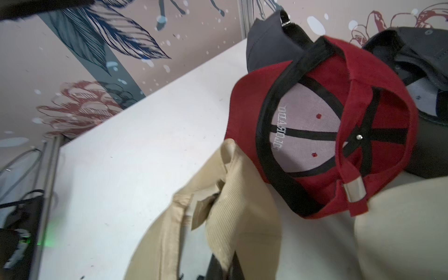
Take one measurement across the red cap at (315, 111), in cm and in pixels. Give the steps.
Physical size ~ 19.4 cm
Endpoints: (272, 65), (384, 185)
Size in the image = sqrt((384 - 272)**2 + (185 - 65)**2) = 164 px
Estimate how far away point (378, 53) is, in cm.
26.7
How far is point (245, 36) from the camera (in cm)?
63.6
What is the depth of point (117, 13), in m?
0.419
